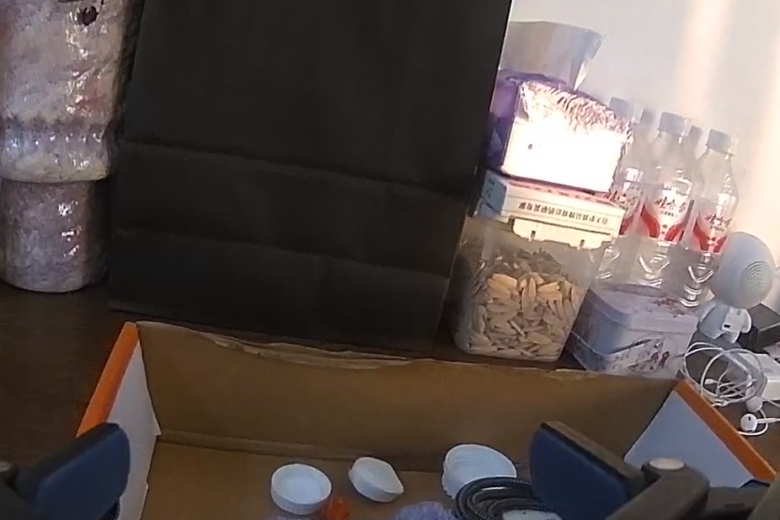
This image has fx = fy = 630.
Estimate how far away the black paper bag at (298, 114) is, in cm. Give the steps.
Actual size ≈ 25.8 cm
Edge pixels: (127, 85), (484, 147)
Size in pixels = √((484 − 127)² + (147 − 85)²) = 362 px
Depth = focal length × actual size ÷ size in pixels = 630 × 25.8 ÷ 362 = 44.9 cm
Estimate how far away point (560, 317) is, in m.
0.495
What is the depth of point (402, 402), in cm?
33.4
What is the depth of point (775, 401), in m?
0.503
